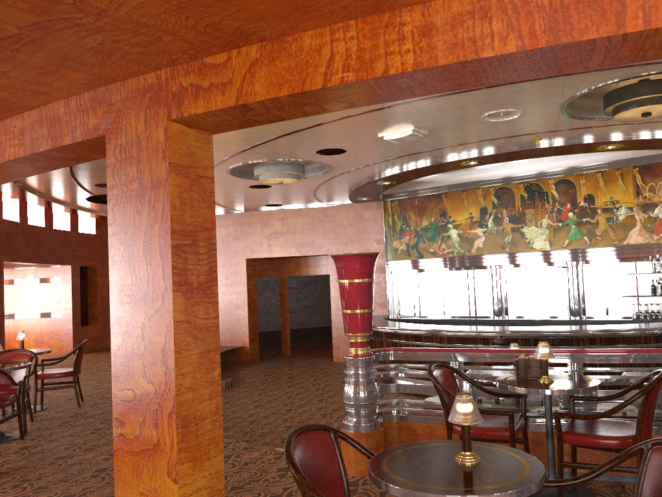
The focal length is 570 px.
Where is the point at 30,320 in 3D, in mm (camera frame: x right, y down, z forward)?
(-7067, 1509, 13491)

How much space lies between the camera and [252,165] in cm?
960

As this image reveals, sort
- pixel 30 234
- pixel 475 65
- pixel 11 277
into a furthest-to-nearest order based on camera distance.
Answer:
pixel 11 277 > pixel 30 234 > pixel 475 65

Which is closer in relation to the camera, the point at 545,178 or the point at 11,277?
the point at 545,178

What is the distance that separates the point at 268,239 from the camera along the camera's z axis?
13.5 metres

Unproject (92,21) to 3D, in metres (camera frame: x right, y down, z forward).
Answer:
(-0.73, -0.72, 1.77)

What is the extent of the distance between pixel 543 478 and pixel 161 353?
1.44 meters

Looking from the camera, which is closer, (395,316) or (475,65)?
(475,65)

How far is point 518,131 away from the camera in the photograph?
284 inches

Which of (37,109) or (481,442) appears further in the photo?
(37,109)

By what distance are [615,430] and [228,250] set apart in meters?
11.1

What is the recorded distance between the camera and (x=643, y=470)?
7.02ft

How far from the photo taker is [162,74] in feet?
7.15

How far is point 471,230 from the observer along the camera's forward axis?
11423 millimetres

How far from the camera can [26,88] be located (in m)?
2.32

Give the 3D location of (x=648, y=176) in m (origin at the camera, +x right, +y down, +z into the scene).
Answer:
(5.30, -1.32, 9.56)

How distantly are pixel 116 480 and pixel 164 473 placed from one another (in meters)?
0.27

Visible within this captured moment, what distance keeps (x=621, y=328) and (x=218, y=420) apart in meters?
6.73

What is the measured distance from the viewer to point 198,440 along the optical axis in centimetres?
221

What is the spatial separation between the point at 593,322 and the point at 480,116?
203 inches

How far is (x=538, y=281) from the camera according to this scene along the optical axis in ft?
35.5

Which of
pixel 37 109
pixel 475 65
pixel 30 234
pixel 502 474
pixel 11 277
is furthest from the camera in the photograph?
pixel 11 277

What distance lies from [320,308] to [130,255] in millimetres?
22032
